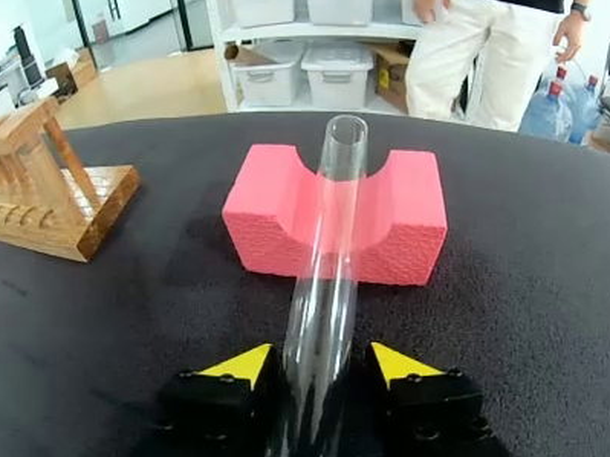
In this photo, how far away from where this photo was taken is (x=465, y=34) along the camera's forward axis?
26.60 inches

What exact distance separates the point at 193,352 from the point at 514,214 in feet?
0.566

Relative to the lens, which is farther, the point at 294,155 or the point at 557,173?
the point at 557,173

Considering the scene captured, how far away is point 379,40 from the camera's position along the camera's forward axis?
1.351m

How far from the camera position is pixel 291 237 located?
0.118 meters

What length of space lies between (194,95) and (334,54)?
3.996 ft

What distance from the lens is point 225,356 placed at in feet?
0.378

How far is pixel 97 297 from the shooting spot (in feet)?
0.448

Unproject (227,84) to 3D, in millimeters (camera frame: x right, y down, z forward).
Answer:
(-377, -675, 1392)

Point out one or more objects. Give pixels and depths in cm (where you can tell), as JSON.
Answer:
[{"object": "clear test tube", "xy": [320, 317]}, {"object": "pink foam block", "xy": [395, 220], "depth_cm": 10.4}]

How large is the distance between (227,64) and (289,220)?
1.432 meters

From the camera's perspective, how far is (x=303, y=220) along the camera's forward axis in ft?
0.406

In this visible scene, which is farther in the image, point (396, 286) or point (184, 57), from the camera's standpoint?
point (184, 57)

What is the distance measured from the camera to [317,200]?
12.9cm

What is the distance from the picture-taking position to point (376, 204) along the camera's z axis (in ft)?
0.394

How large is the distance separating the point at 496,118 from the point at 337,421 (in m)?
1.032

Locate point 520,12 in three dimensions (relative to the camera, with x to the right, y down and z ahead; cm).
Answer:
(53.4, -55.8, 54.6)

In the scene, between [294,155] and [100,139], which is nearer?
[294,155]
